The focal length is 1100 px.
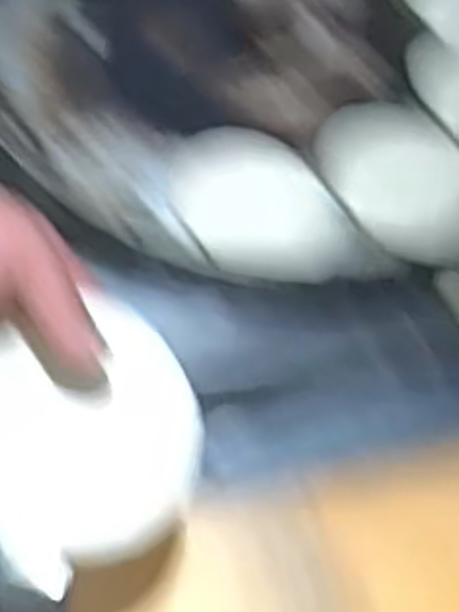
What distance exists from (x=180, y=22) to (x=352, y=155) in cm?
19.2

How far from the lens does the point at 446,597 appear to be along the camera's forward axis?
574mm

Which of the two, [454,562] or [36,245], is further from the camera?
[454,562]

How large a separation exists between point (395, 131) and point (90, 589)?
0.424 m

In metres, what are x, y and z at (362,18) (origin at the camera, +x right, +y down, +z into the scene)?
(0.112, -0.242, 0.919)

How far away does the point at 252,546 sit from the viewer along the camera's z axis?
59.4cm

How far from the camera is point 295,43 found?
2.923 feet

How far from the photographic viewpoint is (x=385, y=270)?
2.612 feet

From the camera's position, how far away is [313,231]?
2.618 feet

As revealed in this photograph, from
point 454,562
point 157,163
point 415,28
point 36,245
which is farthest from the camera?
point 415,28

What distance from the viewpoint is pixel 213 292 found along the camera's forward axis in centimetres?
76.0

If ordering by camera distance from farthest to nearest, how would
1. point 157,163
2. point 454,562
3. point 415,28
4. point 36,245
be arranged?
1. point 415,28
2. point 157,163
3. point 454,562
4. point 36,245

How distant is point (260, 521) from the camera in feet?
1.975

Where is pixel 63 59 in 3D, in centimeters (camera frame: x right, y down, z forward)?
(-13.3, -19.8, 86.0)

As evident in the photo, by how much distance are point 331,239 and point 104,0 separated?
286mm

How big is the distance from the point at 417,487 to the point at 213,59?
41.4 cm

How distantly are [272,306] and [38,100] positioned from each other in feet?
0.830

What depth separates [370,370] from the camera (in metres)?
0.691

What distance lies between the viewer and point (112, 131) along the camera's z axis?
832mm

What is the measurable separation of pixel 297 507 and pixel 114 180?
0.302 metres

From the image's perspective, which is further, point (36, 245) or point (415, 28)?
point (415, 28)

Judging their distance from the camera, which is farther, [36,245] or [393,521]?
[393,521]

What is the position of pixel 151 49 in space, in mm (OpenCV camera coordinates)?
(-63, -208, 877)
